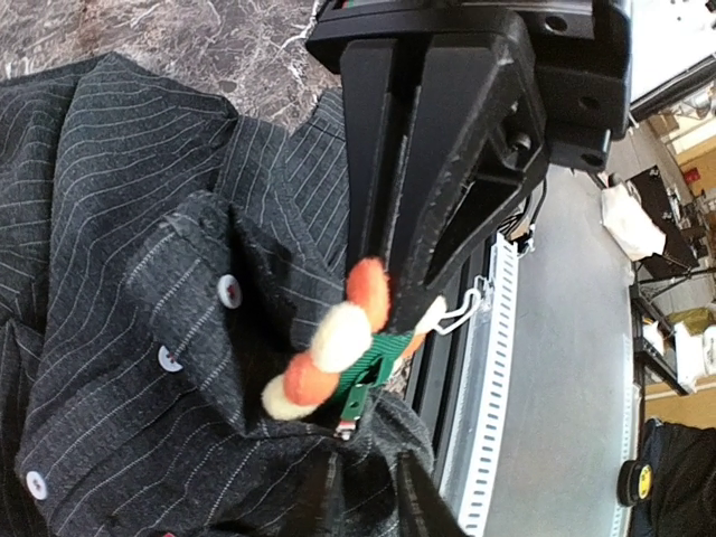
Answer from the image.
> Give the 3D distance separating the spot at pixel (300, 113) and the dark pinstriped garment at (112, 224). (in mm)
approx. 219 mm
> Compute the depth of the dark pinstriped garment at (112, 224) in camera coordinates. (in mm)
approx. 167 mm
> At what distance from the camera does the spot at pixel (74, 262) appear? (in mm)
approx. 150 mm
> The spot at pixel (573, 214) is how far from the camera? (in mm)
approx. 570 mm
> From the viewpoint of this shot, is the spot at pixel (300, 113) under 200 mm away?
no
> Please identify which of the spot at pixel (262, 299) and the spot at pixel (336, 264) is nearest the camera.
the spot at pixel (262, 299)
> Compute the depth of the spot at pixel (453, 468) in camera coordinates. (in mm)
approx. 299 mm
